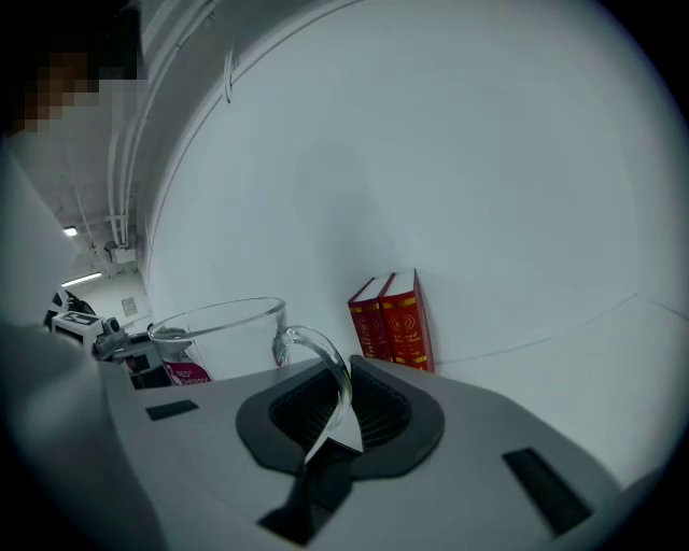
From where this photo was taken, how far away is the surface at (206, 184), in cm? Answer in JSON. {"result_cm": 58.6}
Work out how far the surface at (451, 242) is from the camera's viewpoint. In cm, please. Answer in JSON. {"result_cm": 30.7}
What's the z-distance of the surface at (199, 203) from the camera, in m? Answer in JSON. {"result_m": 0.636}
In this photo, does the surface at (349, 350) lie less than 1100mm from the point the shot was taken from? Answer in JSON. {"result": true}
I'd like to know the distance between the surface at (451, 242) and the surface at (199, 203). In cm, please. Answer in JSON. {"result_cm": 108.0}
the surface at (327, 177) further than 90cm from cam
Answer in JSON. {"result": false}
